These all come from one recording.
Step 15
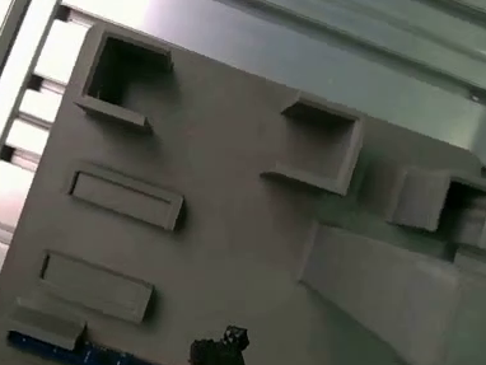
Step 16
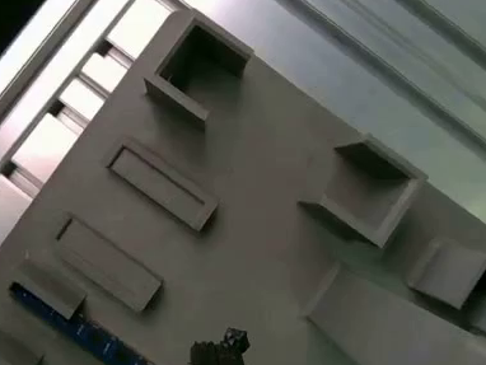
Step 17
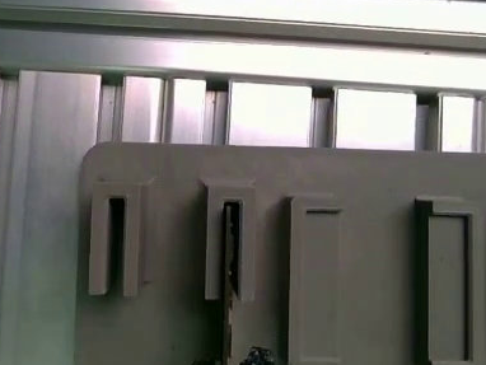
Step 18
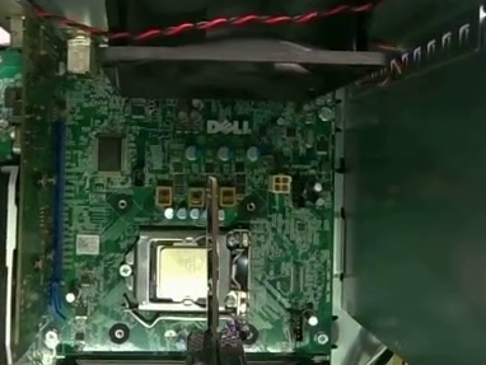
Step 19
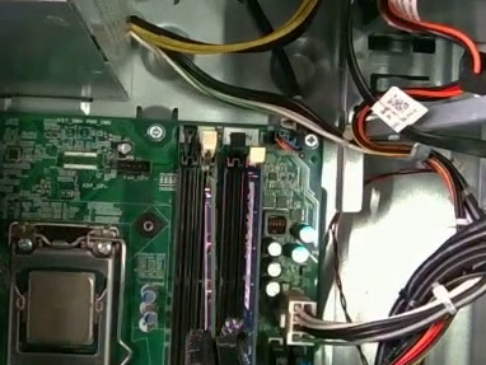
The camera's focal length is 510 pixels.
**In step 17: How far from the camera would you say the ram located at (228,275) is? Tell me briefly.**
Close to 0.162m.

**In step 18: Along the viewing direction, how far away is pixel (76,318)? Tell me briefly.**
Maybe 0.288m.

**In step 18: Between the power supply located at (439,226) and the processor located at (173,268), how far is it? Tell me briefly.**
0.146m

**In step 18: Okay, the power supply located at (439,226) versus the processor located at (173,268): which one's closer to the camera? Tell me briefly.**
The power supply sits closer.

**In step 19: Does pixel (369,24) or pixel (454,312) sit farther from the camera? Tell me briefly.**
That would be pixel (369,24).

